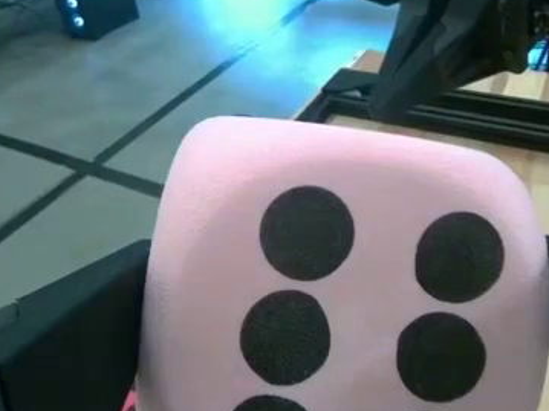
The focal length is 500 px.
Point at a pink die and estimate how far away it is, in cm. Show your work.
Position in the image: (346, 321)
Edge pixels: (147, 279), (548, 279)
Apparent span = 548 - 147 = 401 px
True span ≈ 7.5 cm
Distance = focal length × true span / apparent span = 500 × 7.5 / 401 = 9.4 cm
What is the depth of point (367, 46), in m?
2.860
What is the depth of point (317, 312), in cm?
8.9
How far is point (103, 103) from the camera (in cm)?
256.9
